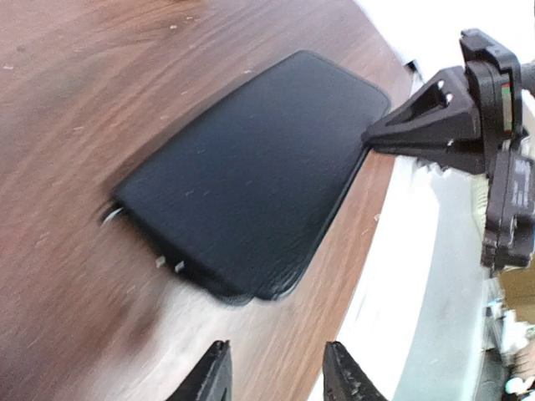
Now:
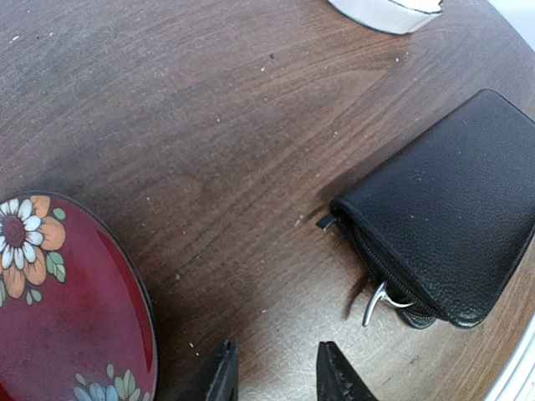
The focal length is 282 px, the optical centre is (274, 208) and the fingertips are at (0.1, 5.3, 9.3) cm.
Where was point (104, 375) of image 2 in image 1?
out of view
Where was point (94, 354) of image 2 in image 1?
out of view
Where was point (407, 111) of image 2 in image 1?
[173, 85]
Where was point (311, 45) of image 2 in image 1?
[69, 26]
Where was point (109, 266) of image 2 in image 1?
out of view
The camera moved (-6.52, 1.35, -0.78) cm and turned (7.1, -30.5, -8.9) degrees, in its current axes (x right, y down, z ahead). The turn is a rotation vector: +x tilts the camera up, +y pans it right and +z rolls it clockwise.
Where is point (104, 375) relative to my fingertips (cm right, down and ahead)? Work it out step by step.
Same point in image 1: out of view, so can't triangulate
Depth by eye ≈ 11.4 cm
Right of the camera ≈ -9.1 cm
Down from the camera ≈ 8.9 cm
Offset = (right, down, depth) − fingertips = (-9.1, 8.9, 11.4) − (0.1, 5.3, 9.3) = (-9.2, 3.6, 2.1) cm
Between the fingers? no
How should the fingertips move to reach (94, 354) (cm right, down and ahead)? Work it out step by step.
Same point in image 1: out of view, so can't triangulate
Depth by eye ≈ 11.6 cm
Right of the camera ≈ -9.6 cm
Down from the camera ≈ 7.8 cm
Offset = (right, down, depth) − fingertips = (-9.6, 7.8, 11.6) − (0.1, 5.3, 9.3) = (-9.7, 2.5, 2.3) cm
Between the fingers? no
